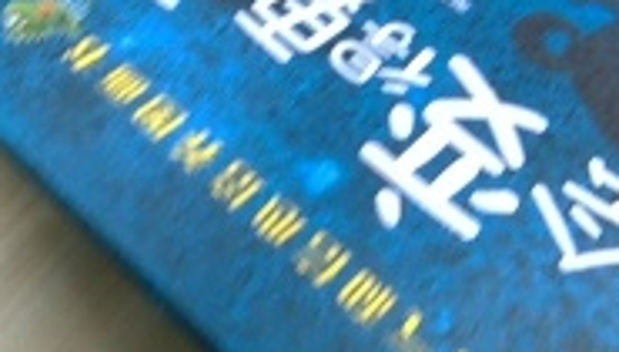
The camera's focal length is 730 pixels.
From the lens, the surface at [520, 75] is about 138 millimeters away.
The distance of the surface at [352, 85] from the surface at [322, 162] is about 20 millimeters.
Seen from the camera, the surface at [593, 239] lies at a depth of 112 millimeters.
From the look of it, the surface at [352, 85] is 128 millimeters from the camera.
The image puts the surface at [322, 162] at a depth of 114 millimeters.
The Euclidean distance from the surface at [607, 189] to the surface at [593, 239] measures 13 millimeters.
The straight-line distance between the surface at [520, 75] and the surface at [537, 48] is 11 millimeters.
